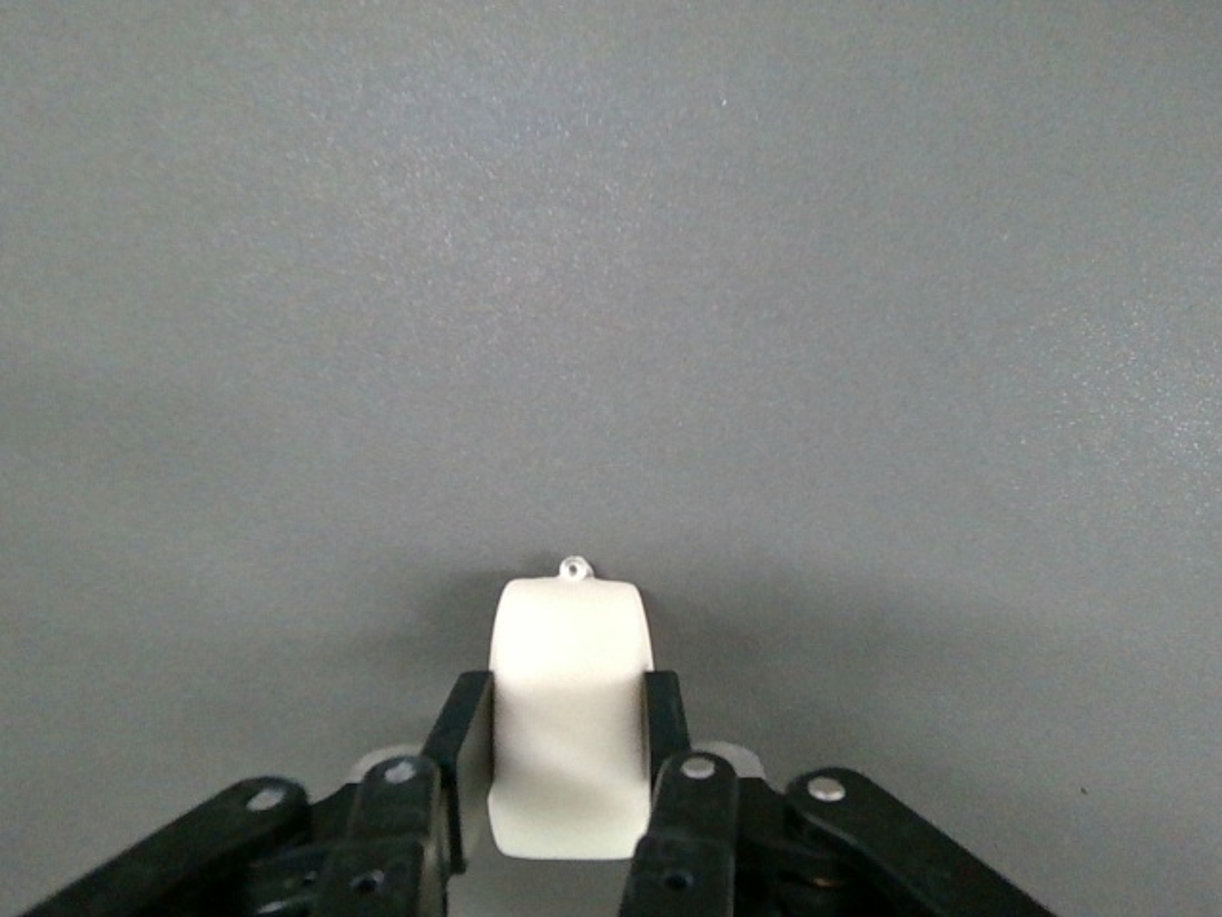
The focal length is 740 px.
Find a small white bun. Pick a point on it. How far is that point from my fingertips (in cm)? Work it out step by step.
Where the fingertips would meet: pixel (570, 746), depth ≈ 16.4 cm
Small white bun: pixel (566, 686), depth ≈ 15.1 cm
Forward = object depth − fingertip depth = 15.1 − 16.4 = -1.3 cm
Right of the fingertips ≈ 0.0 cm
Down from the fingertips ≈ -1.7 cm
Distance = √(forward² + right² + down²) = √((-1.3)² + 0.0² + (-1.7)²) = 2.1 cm
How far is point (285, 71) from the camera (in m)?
0.176
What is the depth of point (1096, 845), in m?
0.192
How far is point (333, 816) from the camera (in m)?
0.116
